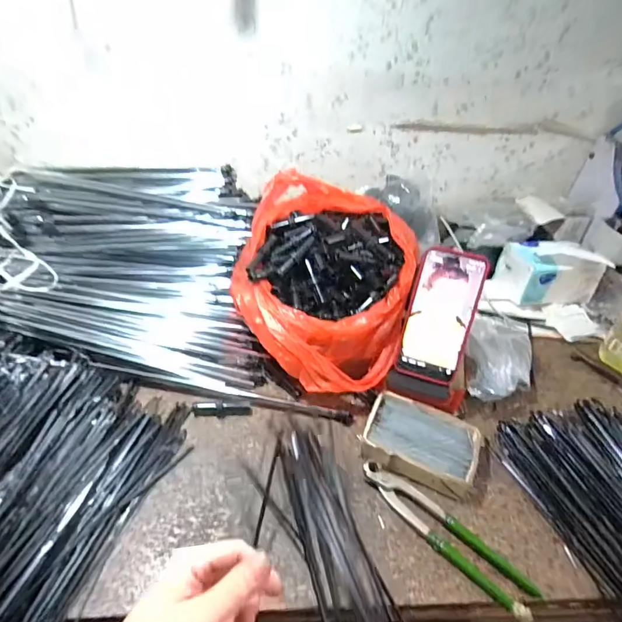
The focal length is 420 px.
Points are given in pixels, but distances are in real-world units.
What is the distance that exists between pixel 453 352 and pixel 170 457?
1.205 feet

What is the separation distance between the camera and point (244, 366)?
59.9 centimetres

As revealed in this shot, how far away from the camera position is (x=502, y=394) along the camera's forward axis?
0.552 metres

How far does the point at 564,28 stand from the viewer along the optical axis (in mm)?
681

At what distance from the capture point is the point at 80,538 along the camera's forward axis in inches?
16.31

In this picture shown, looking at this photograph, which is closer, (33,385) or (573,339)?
(33,385)

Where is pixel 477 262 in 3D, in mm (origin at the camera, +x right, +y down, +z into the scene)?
(199, -58, 506)

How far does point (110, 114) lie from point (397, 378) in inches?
25.30

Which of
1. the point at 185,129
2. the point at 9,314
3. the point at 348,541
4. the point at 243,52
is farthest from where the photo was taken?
the point at 185,129

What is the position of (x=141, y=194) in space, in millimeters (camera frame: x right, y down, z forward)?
(-294, -203, 730)

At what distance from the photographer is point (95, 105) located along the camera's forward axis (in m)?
0.707

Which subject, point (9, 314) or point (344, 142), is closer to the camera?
point (9, 314)

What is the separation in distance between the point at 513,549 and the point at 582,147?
0.749m

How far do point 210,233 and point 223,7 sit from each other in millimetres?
337

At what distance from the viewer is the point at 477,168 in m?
0.820

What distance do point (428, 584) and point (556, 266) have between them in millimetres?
529

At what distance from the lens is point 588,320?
2.437ft

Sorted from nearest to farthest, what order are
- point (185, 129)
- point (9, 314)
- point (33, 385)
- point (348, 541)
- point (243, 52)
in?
point (348, 541)
point (33, 385)
point (9, 314)
point (243, 52)
point (185, 129)

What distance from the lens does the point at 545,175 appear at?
0.847 meters

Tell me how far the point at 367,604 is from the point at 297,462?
0.141 meters

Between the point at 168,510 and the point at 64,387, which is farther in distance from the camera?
the point at 64,387

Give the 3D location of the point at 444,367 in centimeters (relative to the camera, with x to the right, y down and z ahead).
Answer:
(17.0, 7.1, 53.4)

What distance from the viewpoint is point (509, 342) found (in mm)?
584
